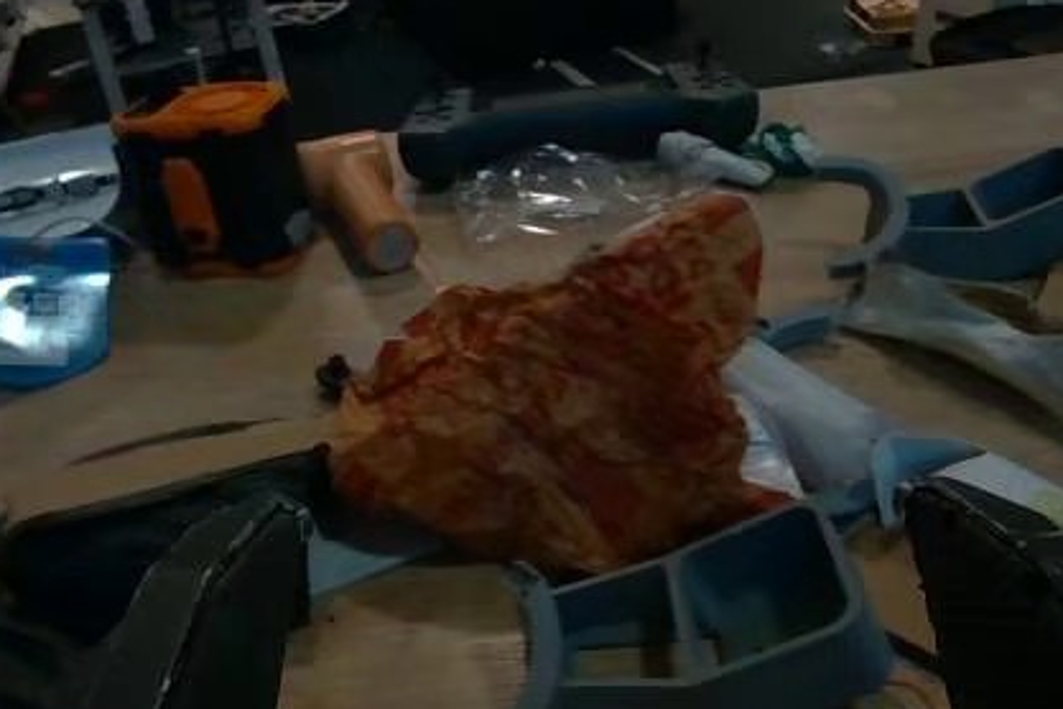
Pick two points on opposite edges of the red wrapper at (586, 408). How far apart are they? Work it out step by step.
Physical size ≈ 13.2 cm
Endpoints: (345, 500), (738, 351)
Size in pixels = √((738 − 345)² + (500 − 351)²) = 420 px
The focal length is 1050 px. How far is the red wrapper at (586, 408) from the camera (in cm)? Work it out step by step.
Distance = focal length × physical size / size in pixels = 1050 × 13.2 / 420 = 33.0 cm
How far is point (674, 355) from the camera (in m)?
0.305
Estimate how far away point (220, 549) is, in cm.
9.0
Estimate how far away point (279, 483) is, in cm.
32.7
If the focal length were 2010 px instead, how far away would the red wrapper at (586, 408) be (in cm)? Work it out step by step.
Distance = focal length × physical size / size in pixels = 2010 × 13.2 / 420 = 63.2 cm
